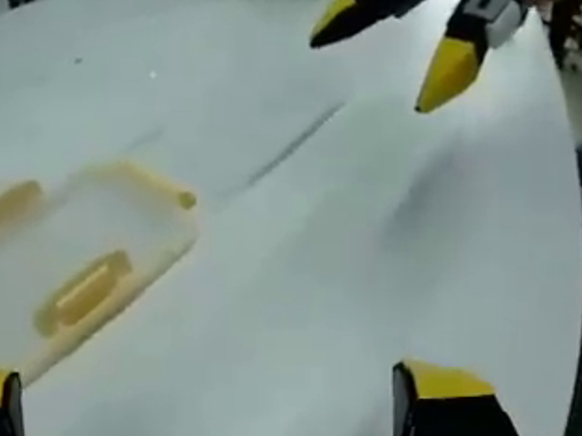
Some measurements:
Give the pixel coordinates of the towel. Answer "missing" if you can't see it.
missing
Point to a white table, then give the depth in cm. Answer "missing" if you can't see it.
(349, 262), 23 cm
